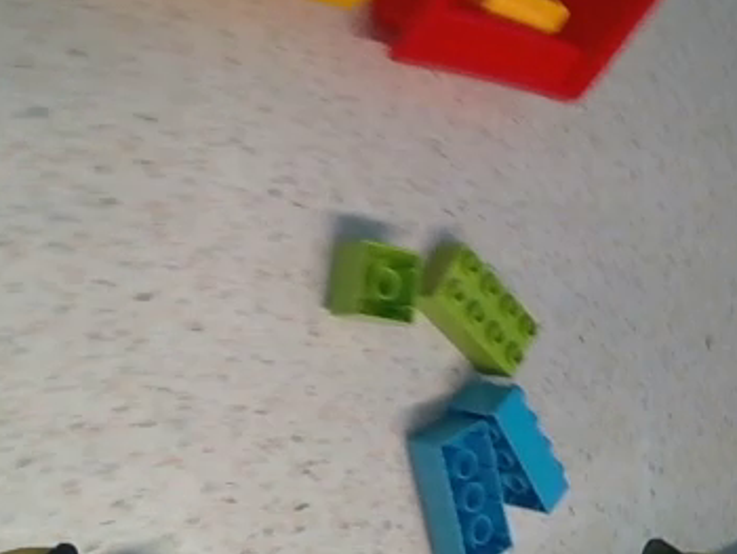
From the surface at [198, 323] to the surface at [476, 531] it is 7 in.
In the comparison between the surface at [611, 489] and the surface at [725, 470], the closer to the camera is the surface at [611, 489].
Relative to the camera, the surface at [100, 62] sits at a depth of 12 in.
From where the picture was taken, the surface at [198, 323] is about 12 in away.
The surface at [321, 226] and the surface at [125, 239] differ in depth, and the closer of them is the surface at [125, 239].
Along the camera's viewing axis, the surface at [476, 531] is 15 in out.
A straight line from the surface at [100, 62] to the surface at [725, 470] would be 18 in long.
